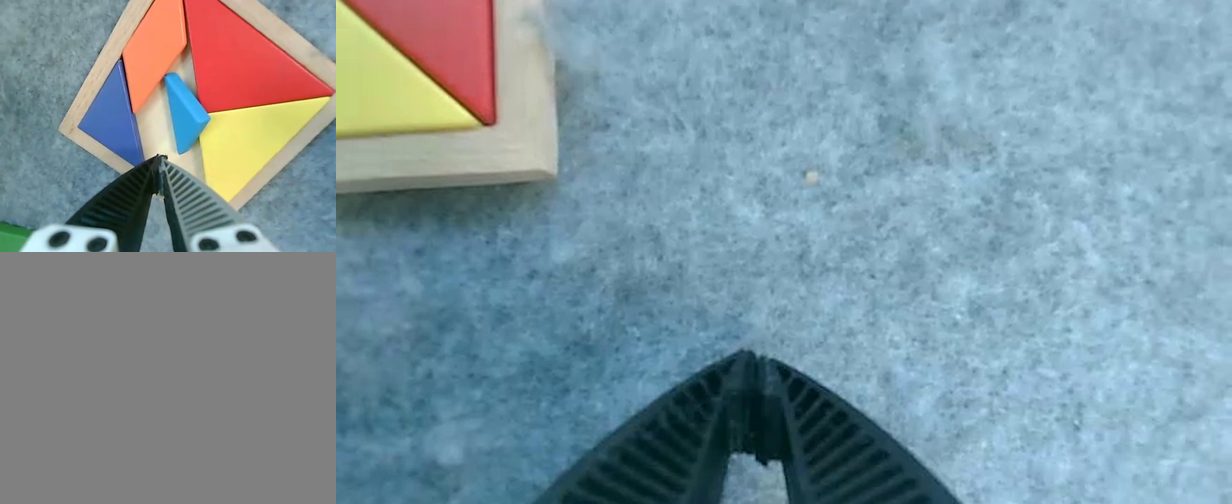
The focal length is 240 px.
**Find the distance between the red triangle @ [241, 58] and the camera. Answer in a sentence.**
Relative to the camera, the red triangle @ [241, 58] sits at a depth of 4.7 inches.

**depth of pixel [30, 30]
Answer in a sentence.**
Pixel [30, 30] has a depth from the camera of 5.5 inches.

**I want to know how far the light blue triangle @ [184, 113] is from pixel [170, 73]. Answer in a sentence.**
The Euclidean distance from the light blue triangle @ [184, 113] to pixel [170, 73] measures 1.0 inches.

**Compute the norm of the vector from the square wooden tray @ [106, 63] to the orange parallelogram @ [155, 49]. Answer in a sentence.**
The distance separating the square wooden tray @ [106, 63] and the orange parallelogram @ [155, 49] is roughly 1.1 inches.

**Would you say the square wooden tray @ [106, 63] sits under 7 inches away from the camera? True or false?**
true

**How far from the camera would you say the light blue triangle @ [184, 113] is? Answer in a sentence.**
The distance from the camera to the light blue triangle @ [184, 113] comes out to 4.9 inches.

